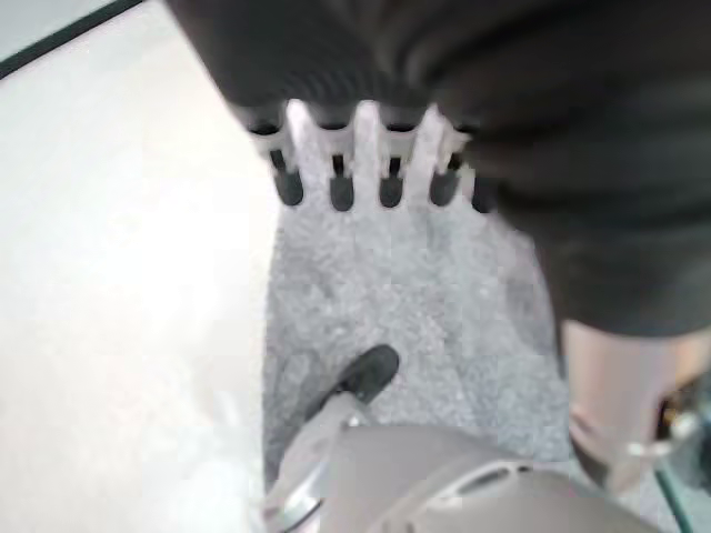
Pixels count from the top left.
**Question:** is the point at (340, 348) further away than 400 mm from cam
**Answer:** Yes.

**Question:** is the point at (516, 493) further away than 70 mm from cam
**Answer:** Yes.

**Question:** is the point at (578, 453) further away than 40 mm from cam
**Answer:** Yes.

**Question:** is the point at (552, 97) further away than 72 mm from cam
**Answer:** No.

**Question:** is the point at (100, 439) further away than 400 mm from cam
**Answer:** Yes.

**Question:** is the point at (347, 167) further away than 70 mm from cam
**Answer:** Yes.

